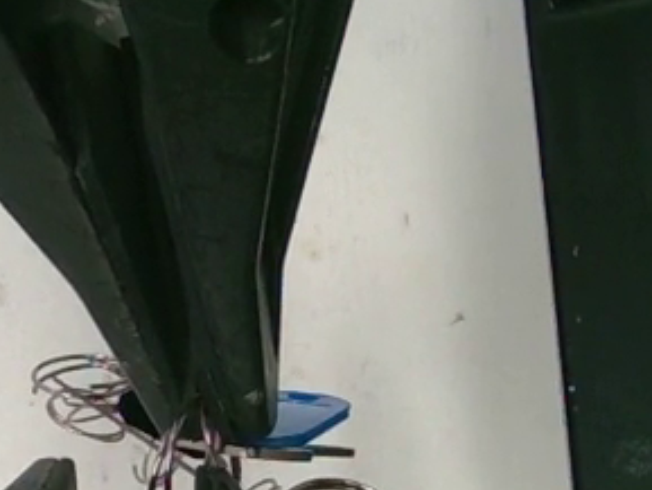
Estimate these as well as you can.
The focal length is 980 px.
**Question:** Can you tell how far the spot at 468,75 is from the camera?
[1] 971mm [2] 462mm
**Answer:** 2

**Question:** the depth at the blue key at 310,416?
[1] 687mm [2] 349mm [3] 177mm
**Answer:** 3

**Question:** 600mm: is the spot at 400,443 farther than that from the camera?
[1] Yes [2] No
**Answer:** 2

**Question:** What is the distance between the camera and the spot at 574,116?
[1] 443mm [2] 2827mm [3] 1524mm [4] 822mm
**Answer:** 1

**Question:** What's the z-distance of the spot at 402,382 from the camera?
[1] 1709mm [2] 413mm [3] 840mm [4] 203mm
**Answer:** 2

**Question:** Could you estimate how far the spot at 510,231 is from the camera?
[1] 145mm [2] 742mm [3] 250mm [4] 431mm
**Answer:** 4

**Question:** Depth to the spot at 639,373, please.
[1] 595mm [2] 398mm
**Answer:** 2

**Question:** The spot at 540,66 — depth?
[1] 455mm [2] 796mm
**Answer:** 1

